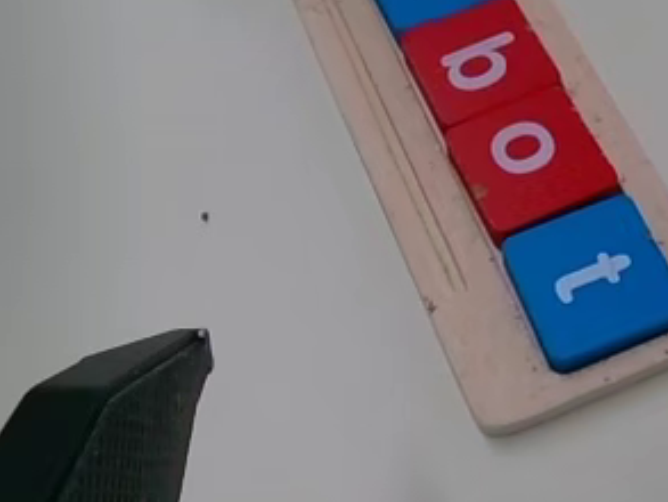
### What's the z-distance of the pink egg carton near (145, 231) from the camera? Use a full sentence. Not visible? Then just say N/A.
N/A

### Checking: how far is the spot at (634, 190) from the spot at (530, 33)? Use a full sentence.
Taking depth into account, the spot at (634, 190) and the spot at (530, 33) are 0.048 m apart.

